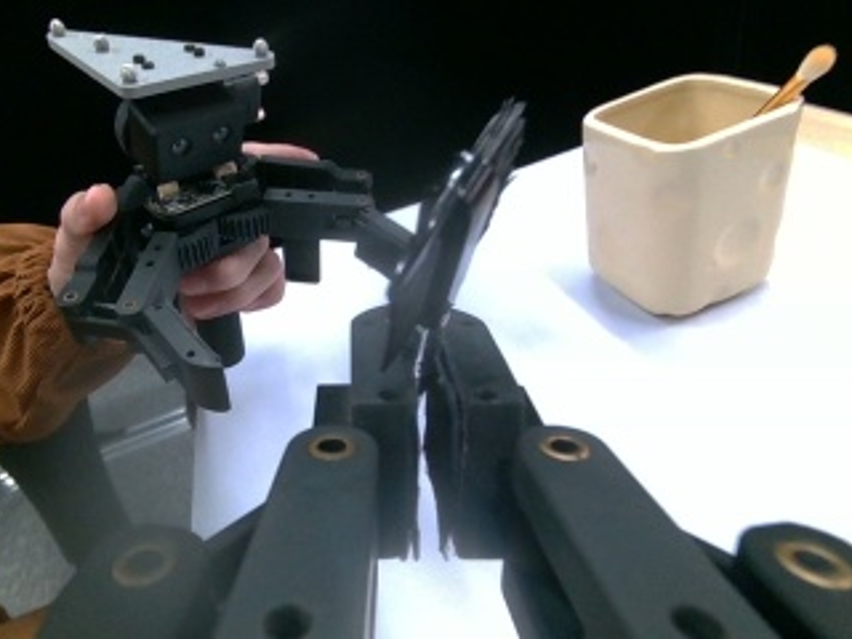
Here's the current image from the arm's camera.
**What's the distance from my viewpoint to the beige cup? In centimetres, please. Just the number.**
27.4

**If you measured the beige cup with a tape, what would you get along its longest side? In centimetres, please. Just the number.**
13.8

